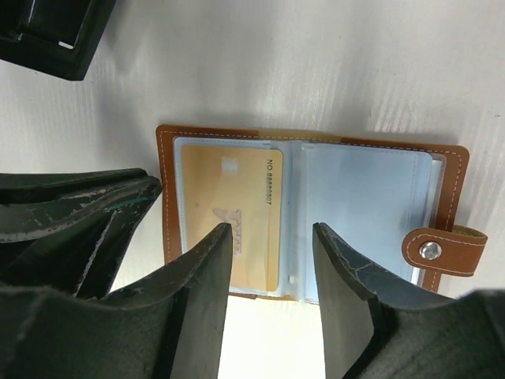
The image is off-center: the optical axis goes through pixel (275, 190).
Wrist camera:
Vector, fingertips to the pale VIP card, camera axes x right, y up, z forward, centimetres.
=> (-2.1, 2.5, 3.0)
